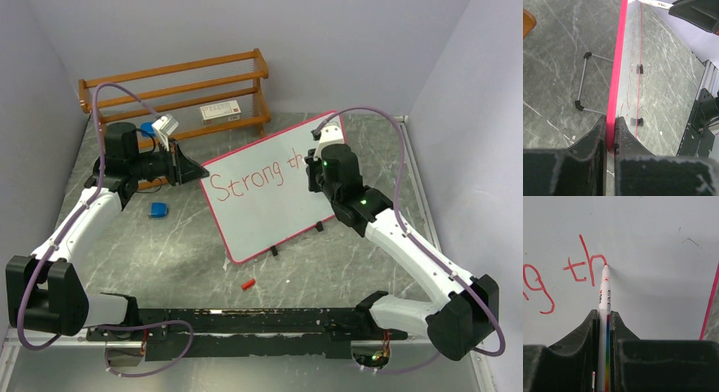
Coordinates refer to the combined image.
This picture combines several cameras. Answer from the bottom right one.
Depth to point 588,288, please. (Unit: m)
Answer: 0.200 metres.
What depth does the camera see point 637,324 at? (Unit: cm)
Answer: 25.5 centimetres.
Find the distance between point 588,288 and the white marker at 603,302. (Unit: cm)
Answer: 6.0 centimetres.
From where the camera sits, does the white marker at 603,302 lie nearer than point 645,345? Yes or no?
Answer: No.
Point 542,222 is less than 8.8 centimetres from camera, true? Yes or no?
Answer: No.
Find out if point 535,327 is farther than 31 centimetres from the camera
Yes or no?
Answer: No.
